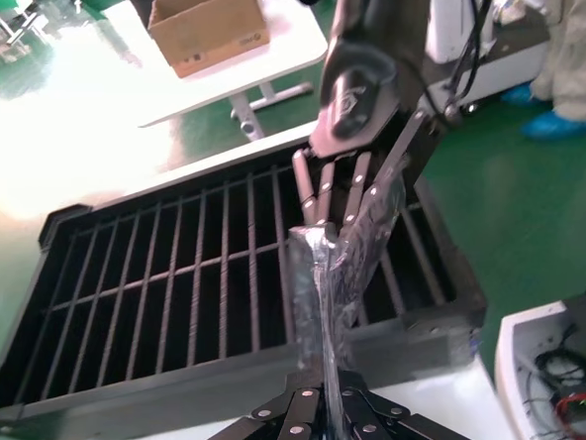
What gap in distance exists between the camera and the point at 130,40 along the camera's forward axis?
409.4cm

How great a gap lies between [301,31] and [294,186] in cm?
80.5

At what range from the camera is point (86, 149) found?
2.819 meters

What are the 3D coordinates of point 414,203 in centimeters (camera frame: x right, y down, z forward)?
(14.7, -2.0, 46.9)

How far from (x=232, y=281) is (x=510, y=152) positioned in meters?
1.503

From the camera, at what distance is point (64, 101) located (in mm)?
3522

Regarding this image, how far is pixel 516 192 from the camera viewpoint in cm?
145.2

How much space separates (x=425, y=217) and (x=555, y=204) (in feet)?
4.030

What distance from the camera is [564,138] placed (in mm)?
1554

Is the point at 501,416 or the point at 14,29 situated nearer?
the point at 501,416

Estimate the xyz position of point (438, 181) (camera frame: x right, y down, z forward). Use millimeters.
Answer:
(596, -156, 1593)

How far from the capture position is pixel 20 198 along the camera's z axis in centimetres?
264.6

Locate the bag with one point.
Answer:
[336,274]

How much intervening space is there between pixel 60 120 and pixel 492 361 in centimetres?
358.8

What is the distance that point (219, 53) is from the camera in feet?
3.880

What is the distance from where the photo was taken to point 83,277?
1.879ft

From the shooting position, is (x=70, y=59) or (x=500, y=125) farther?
(x=70, y=59)

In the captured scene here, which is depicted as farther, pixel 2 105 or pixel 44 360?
pixel 2 105
